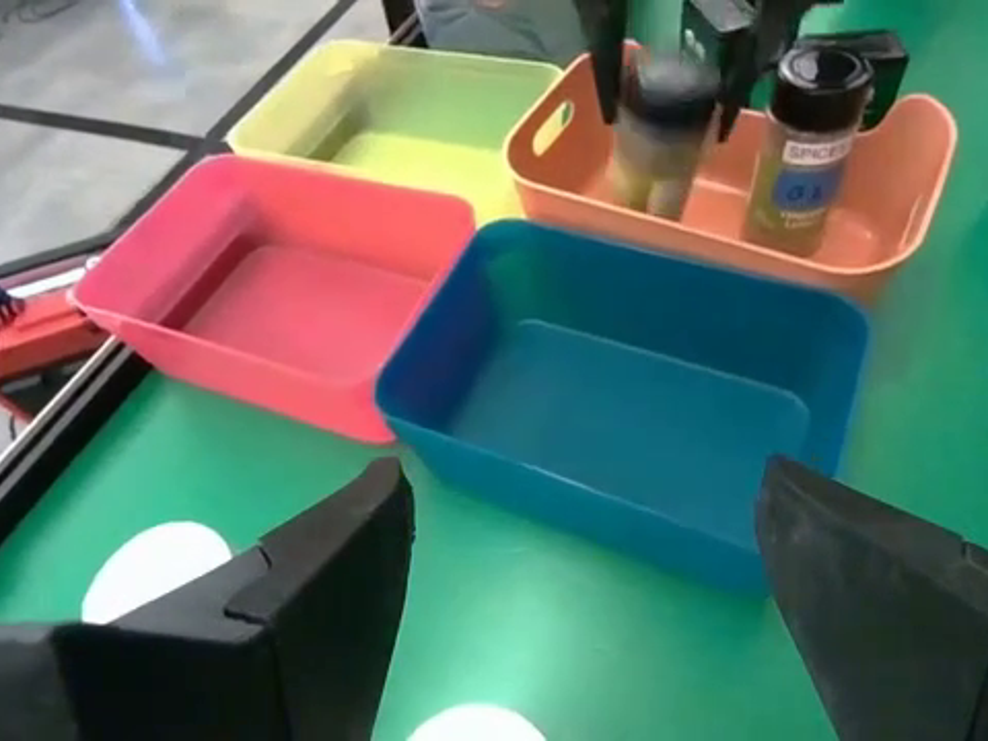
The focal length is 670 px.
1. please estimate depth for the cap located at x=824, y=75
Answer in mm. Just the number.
311
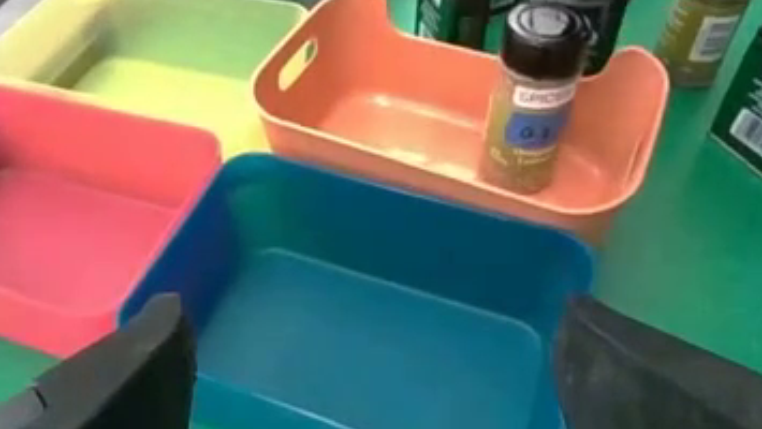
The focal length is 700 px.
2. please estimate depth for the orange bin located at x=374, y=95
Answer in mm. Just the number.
486
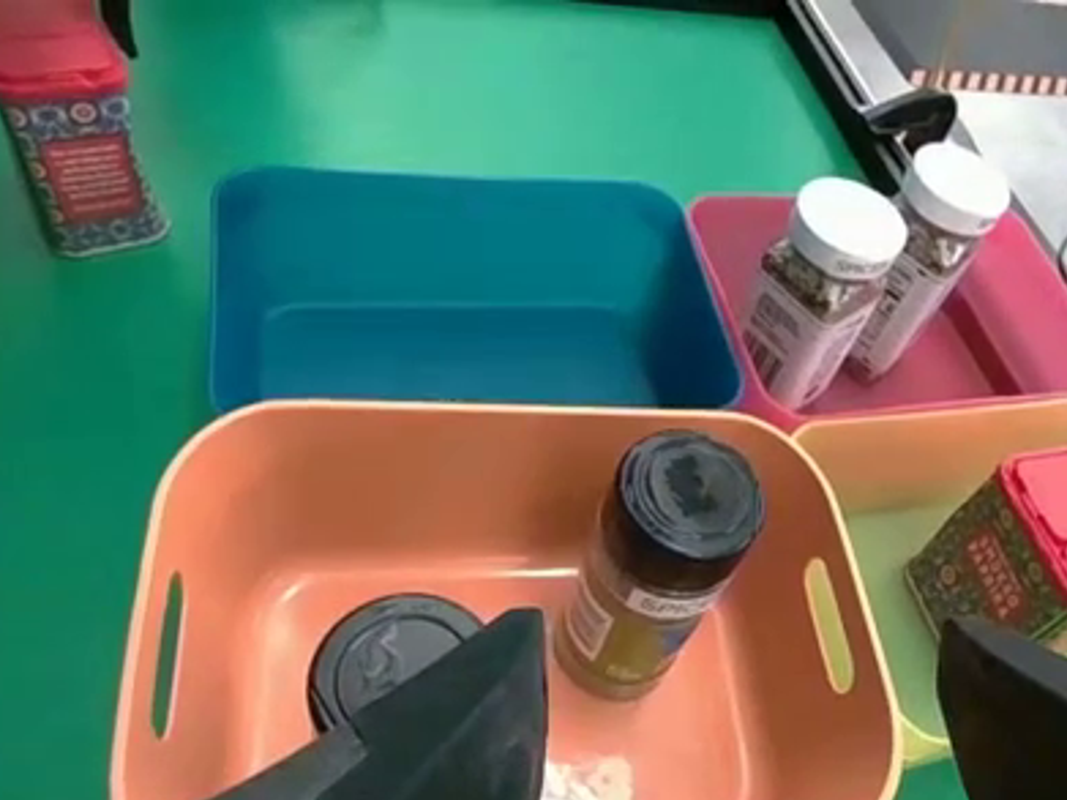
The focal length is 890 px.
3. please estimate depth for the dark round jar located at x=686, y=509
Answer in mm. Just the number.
250
